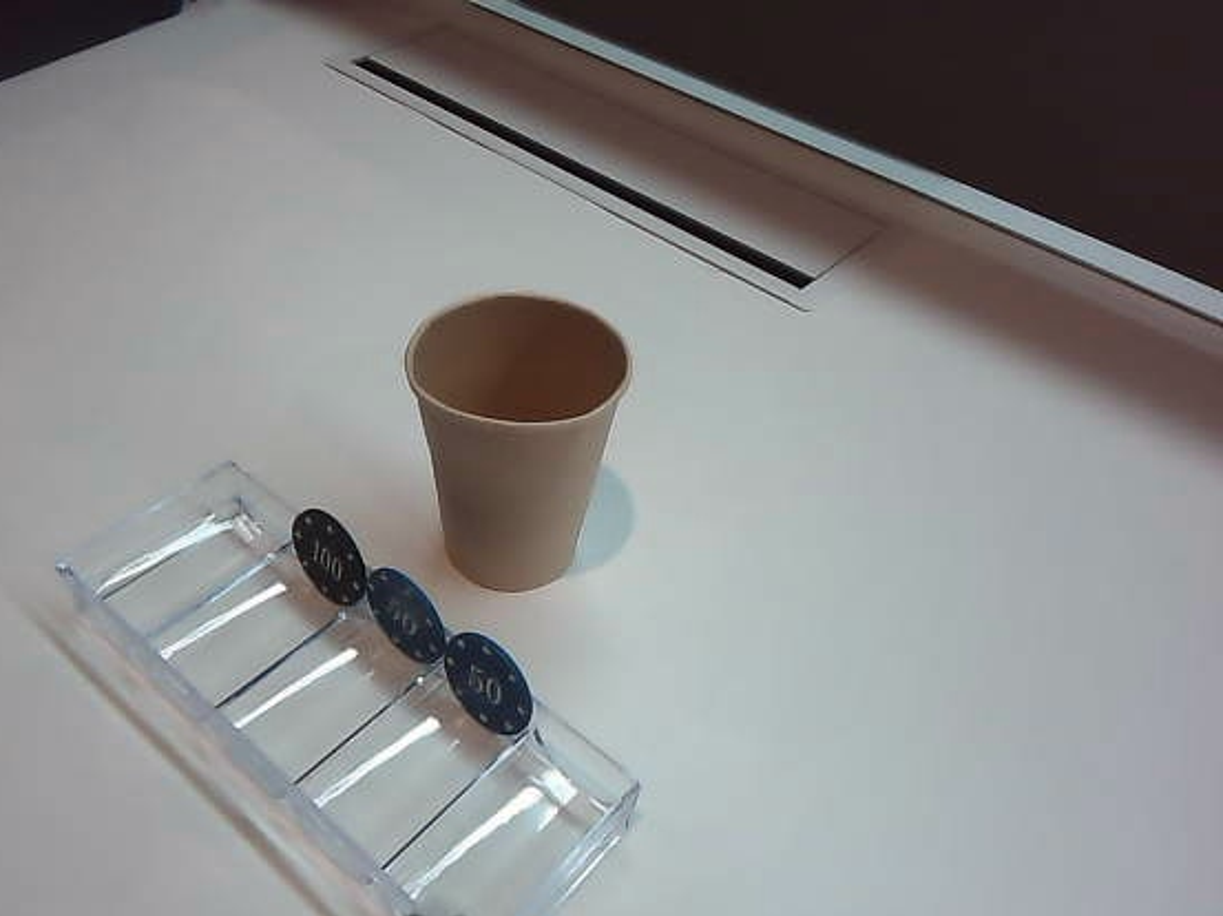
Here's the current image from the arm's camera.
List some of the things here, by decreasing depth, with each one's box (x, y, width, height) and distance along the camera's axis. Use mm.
- brown paper cup: [405, 294, 225, 297], 375 mm
- black poker chip: [292, 509, 75, 97], 364 mm
- black poker chip: [369, 569, 78, 95], 347 mm
- black poker chip: [445, 633, 88, 104], 331 mm

